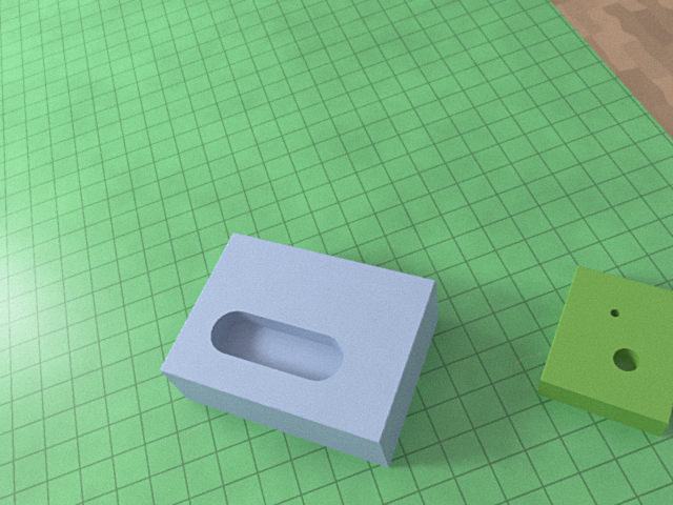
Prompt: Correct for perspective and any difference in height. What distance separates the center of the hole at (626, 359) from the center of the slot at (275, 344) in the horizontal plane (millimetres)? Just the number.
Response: 161

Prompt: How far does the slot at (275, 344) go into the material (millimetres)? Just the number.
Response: 13

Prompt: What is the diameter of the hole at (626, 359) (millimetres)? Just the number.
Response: 12

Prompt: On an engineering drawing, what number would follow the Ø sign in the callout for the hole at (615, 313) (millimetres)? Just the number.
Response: 4

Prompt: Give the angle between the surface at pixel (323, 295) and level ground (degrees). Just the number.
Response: 0

